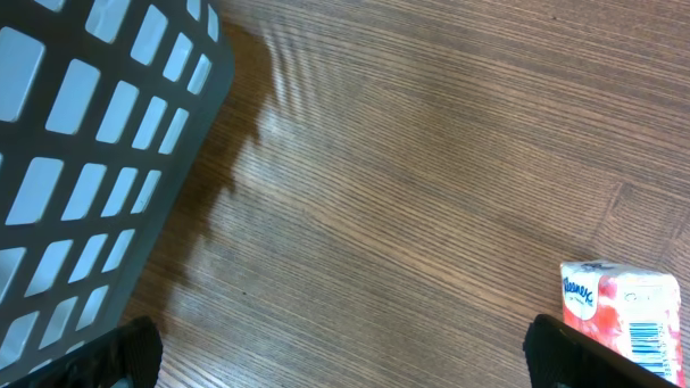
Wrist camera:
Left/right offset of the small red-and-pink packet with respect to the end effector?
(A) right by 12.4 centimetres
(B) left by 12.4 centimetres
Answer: A
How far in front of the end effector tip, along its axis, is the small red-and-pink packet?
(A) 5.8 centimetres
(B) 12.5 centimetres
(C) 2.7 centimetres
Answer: A
